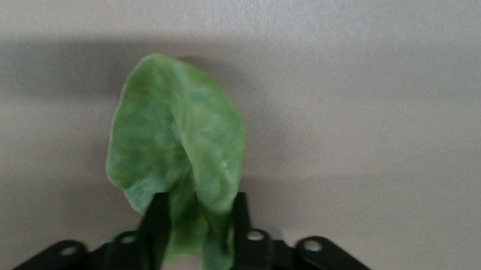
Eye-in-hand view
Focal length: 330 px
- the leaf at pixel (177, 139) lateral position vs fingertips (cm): left by 1
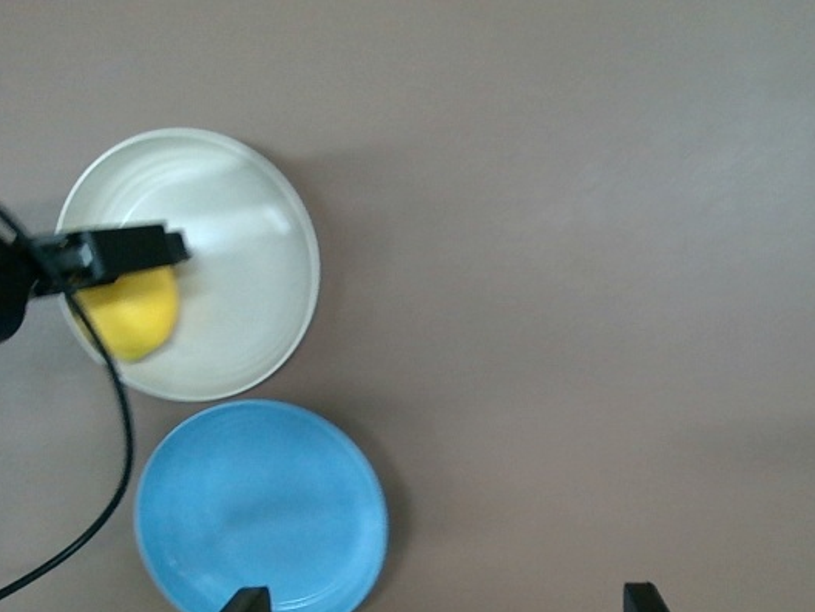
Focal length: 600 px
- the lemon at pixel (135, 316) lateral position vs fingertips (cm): left by 24
